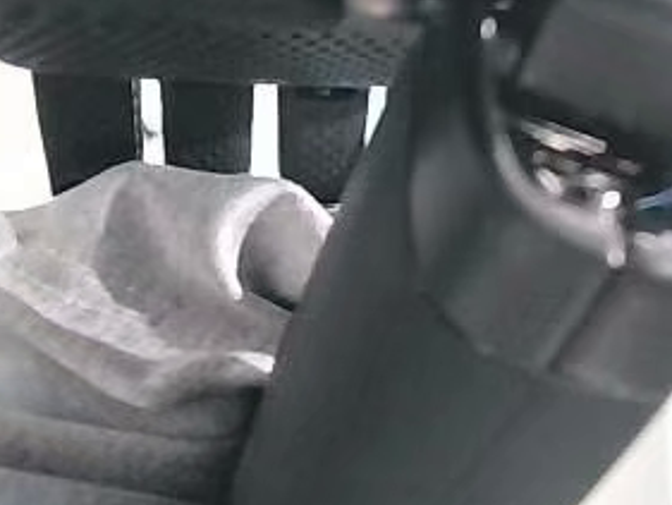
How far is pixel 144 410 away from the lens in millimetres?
77

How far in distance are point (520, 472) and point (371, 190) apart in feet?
0.08

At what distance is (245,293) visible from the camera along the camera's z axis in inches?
3.20

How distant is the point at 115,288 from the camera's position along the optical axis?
8.6cm

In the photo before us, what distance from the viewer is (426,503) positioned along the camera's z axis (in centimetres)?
5.6

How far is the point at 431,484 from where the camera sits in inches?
2.17

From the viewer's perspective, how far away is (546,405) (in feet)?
0.16

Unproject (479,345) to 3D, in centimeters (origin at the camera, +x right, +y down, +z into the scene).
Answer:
(0.9, 0.6, 4.8)

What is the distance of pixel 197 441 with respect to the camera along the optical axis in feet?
0.25

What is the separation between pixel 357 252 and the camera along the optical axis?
5.3cm

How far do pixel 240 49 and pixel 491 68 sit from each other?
2.4 centimetres

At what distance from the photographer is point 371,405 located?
2.15 inches

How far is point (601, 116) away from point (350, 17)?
0.02 m

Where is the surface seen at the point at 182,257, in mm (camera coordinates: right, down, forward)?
(-18, 1, 85)

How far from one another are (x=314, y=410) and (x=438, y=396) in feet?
0.04

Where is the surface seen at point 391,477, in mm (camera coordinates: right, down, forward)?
(4, 18, 56)
